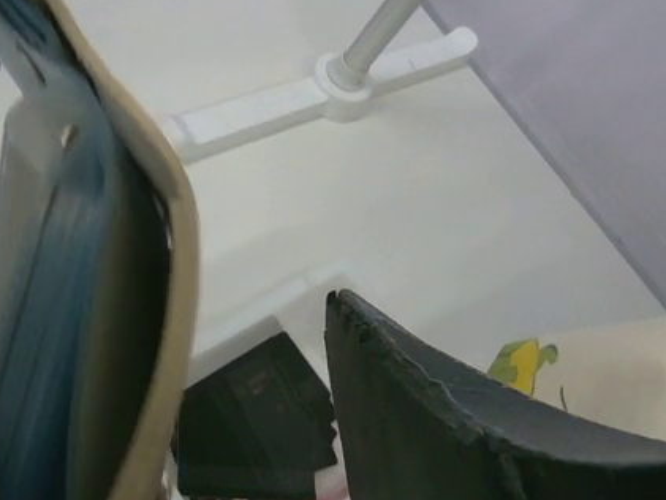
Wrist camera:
Is the surface at [190, 94] nearer the camera than the surface at [491, 472], or is it the reverse?
the surface at [491, 472]
the camera and the surface at [386, 184] less than 0.24 metres apart? (yes/no)
no
How far away from the viewer does the surface at [92, 314] sit?
approx. 0.073 metres
The surface at [476, 108] or the surface at [158, 227]: which one is nearer the camera?
the surface at [158, 227]
What is the distance between the camera and the surface at [464, 45]?
approx. 0.699 metres
How far is it from the surface at [158, 227] over to the surface at [491, 472]?
approx. 0.042 metres
